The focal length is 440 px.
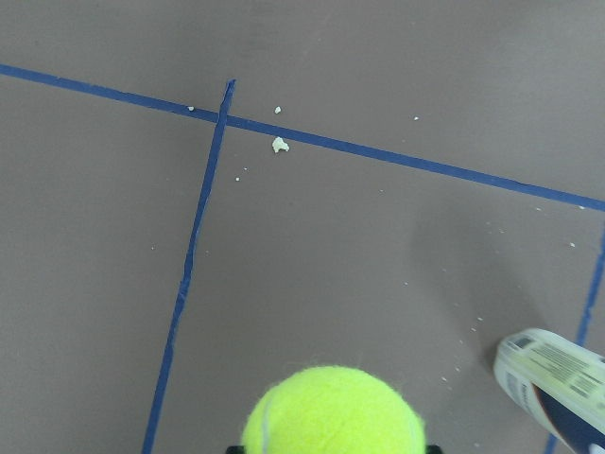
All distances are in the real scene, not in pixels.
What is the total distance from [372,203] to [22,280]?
1.183 ft

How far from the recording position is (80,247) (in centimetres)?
43.9

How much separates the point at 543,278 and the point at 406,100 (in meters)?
0.222

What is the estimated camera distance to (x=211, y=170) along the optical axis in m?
0.436

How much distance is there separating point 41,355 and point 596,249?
568 mm

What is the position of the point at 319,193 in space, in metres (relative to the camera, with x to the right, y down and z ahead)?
(0.016, -0.035, 0.435)

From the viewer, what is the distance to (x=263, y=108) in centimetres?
43.3

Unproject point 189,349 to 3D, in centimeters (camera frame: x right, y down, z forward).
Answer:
(-11.4, 12.1, 44.2)

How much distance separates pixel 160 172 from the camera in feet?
1.431

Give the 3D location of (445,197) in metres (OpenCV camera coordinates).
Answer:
(0.141, -0.031, 0.434)

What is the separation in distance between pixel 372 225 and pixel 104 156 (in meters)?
0.275

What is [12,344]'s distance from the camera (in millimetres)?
444

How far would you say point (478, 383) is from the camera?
1.448 ft

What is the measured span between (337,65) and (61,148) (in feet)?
0.937

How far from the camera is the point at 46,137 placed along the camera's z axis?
43.6cm

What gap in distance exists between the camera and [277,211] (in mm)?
436

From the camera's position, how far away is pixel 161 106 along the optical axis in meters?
0.434

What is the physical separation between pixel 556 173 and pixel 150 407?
1.535 ft
